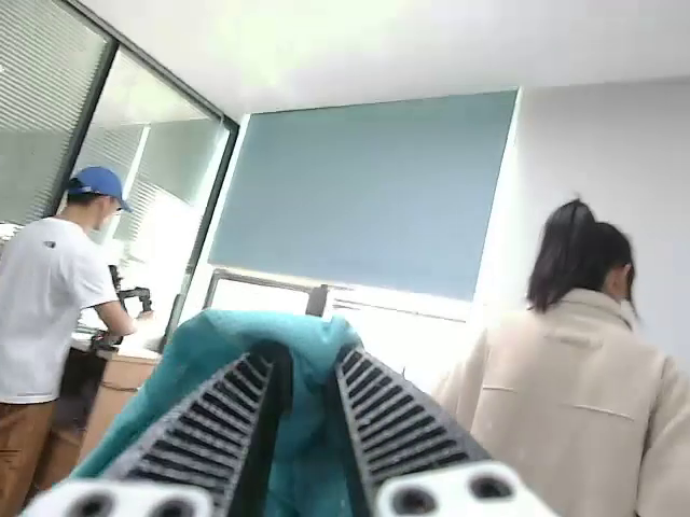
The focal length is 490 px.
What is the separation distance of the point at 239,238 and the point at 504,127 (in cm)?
147.9

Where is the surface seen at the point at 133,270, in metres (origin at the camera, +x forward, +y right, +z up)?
(2.637, -1.075, -0.088)

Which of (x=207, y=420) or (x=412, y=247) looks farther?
(x=412, y=247)

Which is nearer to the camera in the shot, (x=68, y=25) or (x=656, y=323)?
(x=656, y=323)

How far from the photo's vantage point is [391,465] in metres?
0.084

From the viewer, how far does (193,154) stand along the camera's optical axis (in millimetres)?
2838

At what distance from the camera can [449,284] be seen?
6.679ft

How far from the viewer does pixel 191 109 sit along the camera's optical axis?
9.211 feet

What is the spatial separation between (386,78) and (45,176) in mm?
1648

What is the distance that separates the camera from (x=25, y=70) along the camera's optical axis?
217.8 centimetres

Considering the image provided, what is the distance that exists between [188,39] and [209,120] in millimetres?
538

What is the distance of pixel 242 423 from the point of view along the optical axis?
95 millimetres

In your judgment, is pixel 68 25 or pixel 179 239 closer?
pixel 68 25

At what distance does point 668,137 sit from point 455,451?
6.925 feet

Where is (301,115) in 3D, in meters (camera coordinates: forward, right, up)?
(2.776, -0.183, 0.785)

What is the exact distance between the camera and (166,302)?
110.13 inches

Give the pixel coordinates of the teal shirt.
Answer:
(303, 329)

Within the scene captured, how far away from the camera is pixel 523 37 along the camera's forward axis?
1.866 metres
